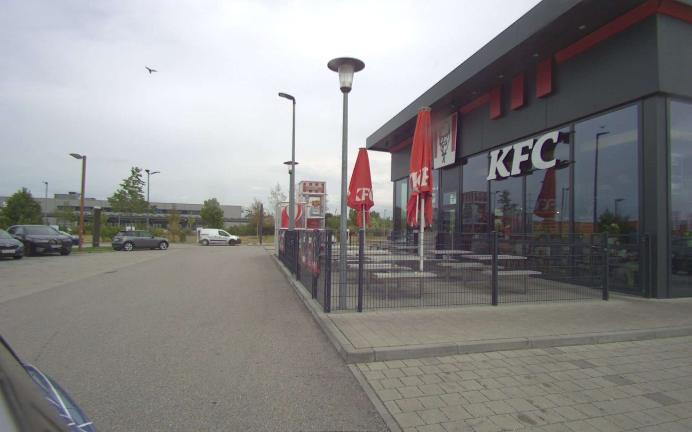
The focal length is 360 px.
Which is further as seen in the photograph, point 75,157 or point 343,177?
point 75,157

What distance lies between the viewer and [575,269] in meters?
9.02

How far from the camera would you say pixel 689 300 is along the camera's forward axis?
22.8 feet

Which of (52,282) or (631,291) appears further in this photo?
(52,282)

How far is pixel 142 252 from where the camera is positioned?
24.4m

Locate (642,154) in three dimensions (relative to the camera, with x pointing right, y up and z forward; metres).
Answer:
(6.26, 1.21, 7.45)

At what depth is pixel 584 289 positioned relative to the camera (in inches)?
322

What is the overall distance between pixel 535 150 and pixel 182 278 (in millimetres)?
10920

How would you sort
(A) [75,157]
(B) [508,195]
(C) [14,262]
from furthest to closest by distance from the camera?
(B) [508,195] → (A) [75,157] → (C) [14,262]

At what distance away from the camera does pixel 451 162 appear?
1427cm

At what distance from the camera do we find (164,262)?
54.5 feet

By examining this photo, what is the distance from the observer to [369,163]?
43.0ft

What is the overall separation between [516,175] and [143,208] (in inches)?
1109

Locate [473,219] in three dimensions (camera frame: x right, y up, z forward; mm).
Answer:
(7561, -243, 20529)

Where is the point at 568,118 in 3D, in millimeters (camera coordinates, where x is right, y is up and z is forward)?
(5830, 2397, 9204)

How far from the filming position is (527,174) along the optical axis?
35.4 feet

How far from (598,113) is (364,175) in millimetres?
6856

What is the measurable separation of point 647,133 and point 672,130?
1.32 feet

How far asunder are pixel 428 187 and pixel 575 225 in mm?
3978

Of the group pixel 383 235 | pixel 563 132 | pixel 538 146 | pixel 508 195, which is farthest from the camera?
pixel 383 235

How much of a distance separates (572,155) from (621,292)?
3.46 m

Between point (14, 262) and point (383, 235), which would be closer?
point (14, 262)

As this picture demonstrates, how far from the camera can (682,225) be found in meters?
41.1
